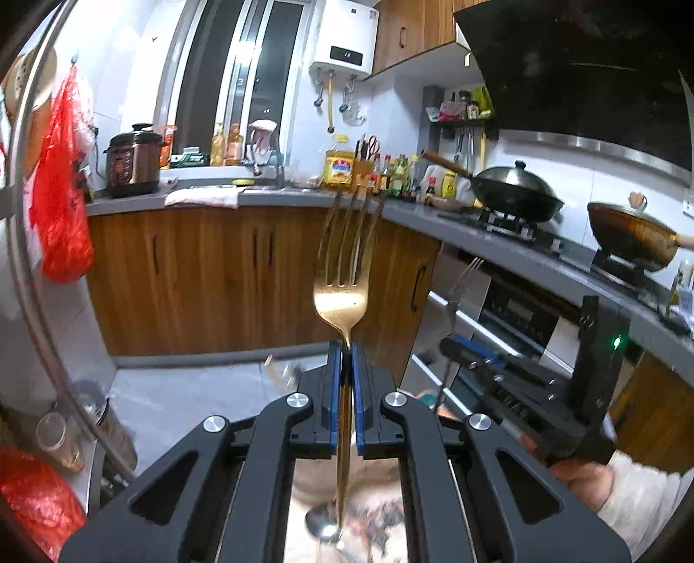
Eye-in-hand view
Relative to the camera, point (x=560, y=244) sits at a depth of 19.1 inches.
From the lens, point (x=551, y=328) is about 15.9 inches away.
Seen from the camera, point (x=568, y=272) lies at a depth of 14.4 inches.
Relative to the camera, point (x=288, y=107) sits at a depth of 54.2 inches.
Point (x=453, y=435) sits 2.6 inches from the camera.
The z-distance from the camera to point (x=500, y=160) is 38.8 inches.
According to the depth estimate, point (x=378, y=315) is 40.8 inches from the camera.
